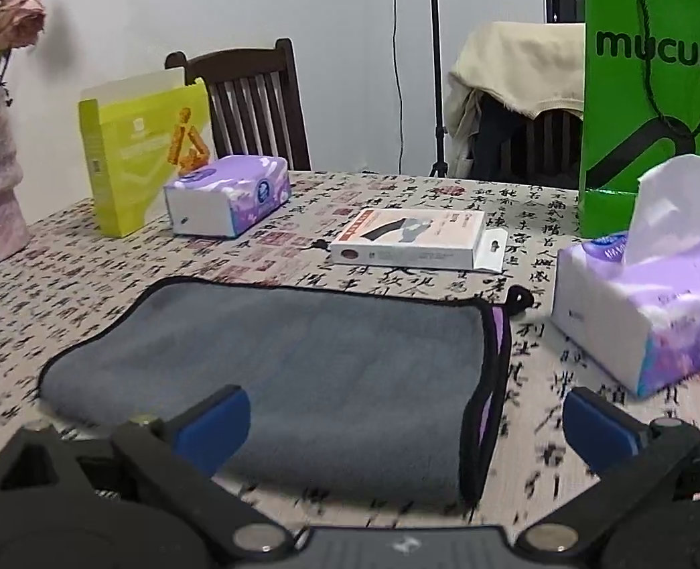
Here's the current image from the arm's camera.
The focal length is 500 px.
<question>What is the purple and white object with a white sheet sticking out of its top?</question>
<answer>It is a pack of tissues.</answer>
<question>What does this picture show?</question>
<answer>It shows a gripper in front of a folded cloth on a table, with tissue packs, boxes and a bag around it.</answer>
<question>Which one is deeper in the image, the green bag at [665, 92] or the point at [408, 17]?</question>
<answer>The point at [408, 17] is further away.</answer>
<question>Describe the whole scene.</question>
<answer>A folded grey cloth with black edging lies on a table covered in a cloth printed with Chinese characters, with the gripper's jaws in front of it. Around it are two purple and white tissue packs, a flat box, a yellow-green box and a bright green bag. Dark wooden chairs stand behind the table against a pale wall, one of them draped with cream fabric.</answer>
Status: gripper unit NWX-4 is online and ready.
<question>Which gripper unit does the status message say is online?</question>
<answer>Unit NWX-4.</answer>
